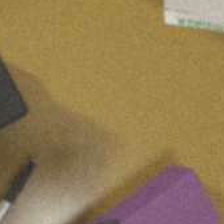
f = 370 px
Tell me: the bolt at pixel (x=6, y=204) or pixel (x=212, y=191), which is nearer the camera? the bolt at pixel (x=6, y=204)
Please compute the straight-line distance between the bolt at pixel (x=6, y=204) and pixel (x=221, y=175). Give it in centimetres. 14 centimetres
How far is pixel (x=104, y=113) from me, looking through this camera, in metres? 0.22 metres
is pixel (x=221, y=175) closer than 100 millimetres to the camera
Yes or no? no
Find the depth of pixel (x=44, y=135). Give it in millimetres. 213 millimetres
